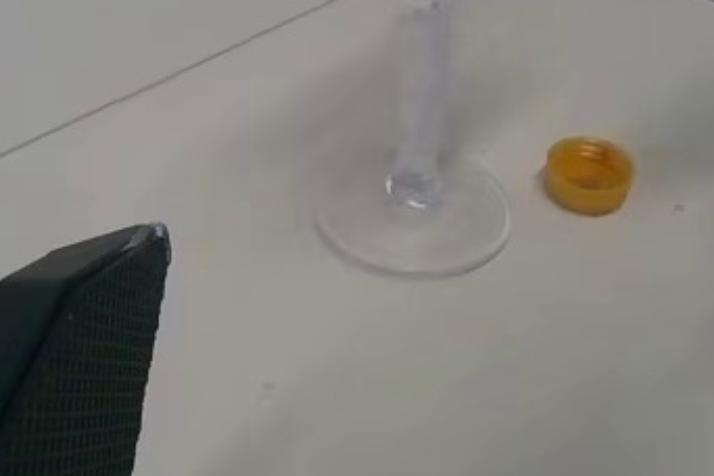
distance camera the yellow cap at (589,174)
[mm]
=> 293 mm.
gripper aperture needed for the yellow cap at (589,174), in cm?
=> 3 cm.
